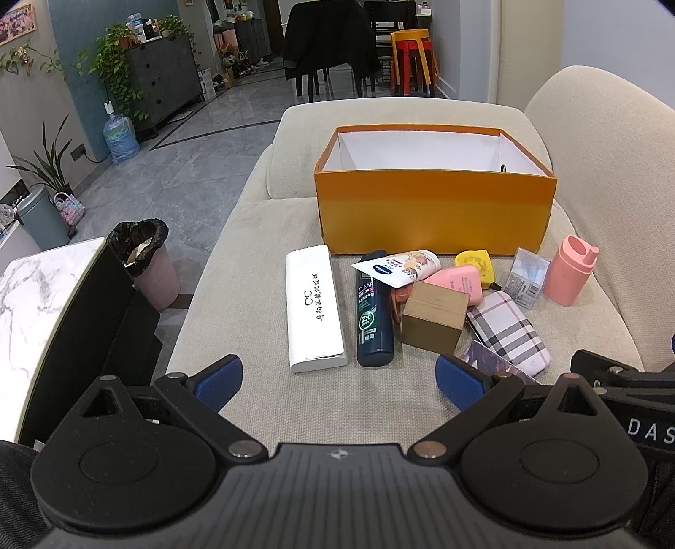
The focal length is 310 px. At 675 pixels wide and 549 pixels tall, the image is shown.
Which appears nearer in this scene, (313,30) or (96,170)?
(313,30)

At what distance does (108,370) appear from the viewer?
539mm

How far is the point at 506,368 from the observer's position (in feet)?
0.808

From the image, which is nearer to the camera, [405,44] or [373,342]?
[373,342]

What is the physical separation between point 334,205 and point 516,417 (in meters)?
0.307

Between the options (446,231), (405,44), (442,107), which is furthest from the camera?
(405,44)

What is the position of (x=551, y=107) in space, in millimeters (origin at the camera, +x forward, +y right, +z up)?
(493, 462, 381)

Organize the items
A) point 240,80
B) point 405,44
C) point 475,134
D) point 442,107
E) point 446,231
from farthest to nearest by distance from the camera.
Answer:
point 240,80 > point 405,44 > point 442,107 > point 475,134 > point 446,231

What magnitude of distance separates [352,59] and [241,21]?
3635mm

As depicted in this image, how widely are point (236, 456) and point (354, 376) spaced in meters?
0.251

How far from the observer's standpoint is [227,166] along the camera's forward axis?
5.043 feet

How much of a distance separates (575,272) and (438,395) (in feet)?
0.673

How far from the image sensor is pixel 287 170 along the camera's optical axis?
566 mm

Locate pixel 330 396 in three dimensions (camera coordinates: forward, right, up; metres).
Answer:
(0.288, -0.009, -0.109)

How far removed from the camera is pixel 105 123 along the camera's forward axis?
1.856 meters

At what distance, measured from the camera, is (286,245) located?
0.438 metres

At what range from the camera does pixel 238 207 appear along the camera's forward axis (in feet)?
1.884

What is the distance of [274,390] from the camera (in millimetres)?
298

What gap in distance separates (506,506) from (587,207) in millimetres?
558

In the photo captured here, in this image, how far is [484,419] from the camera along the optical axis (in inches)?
2.69

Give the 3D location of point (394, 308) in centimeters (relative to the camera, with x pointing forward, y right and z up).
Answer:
(33.0, 5.8, -2.8)

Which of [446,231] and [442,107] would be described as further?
[442,107]

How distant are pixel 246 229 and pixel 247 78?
4.214m
